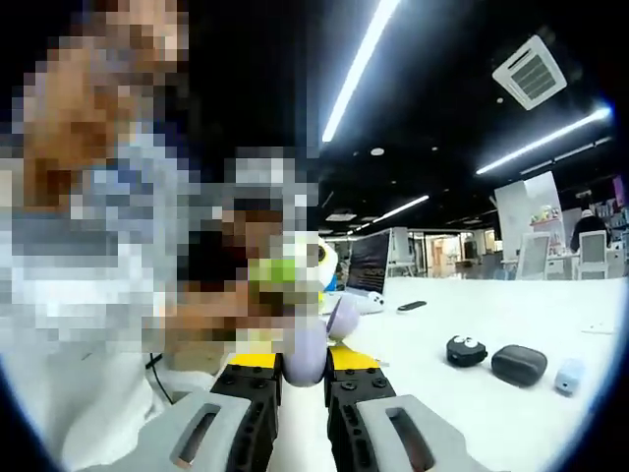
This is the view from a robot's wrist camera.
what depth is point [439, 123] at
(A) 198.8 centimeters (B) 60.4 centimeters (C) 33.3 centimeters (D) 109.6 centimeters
A
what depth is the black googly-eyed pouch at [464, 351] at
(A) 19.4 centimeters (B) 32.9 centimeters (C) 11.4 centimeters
A
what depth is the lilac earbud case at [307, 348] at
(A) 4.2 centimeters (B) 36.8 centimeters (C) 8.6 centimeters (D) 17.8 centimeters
C
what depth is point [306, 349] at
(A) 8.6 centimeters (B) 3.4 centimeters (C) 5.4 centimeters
A
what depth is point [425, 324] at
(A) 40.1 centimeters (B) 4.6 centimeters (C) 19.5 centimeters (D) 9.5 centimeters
A
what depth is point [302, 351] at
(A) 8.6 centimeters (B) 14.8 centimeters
A
